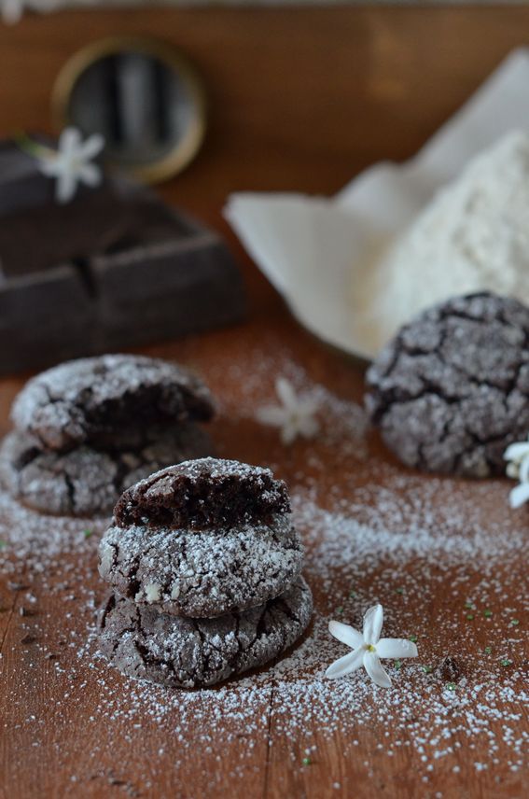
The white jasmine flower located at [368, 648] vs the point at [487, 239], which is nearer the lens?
the white jasmine flower located at [368, 648]
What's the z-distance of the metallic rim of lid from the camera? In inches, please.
25.1 inches
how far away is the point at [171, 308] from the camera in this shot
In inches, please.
22.1 inches
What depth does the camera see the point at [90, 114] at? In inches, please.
25.5 inches
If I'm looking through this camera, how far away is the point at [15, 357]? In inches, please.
21.1 inches
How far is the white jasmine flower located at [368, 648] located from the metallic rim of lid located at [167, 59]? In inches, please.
13.6 inches
